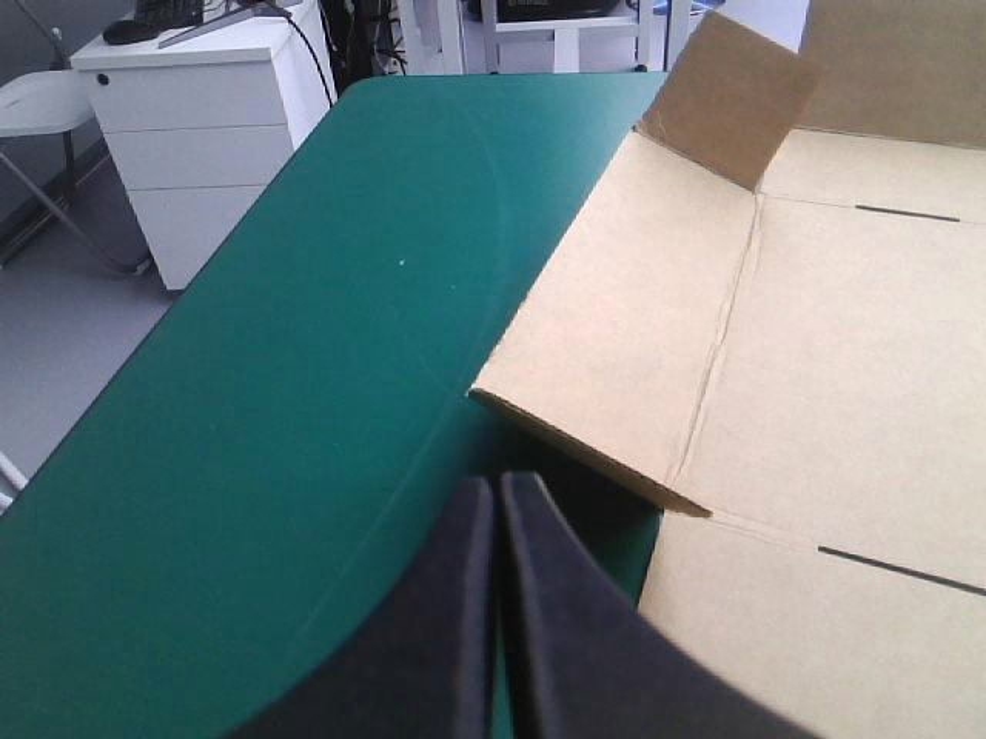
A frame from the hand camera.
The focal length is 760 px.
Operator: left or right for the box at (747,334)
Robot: right
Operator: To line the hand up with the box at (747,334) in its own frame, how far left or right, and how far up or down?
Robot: 0.141 meters right, then 0.075 meters down
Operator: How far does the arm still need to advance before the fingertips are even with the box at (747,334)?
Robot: 0.280 meters
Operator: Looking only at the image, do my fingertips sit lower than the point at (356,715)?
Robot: no
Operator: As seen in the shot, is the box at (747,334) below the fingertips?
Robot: no
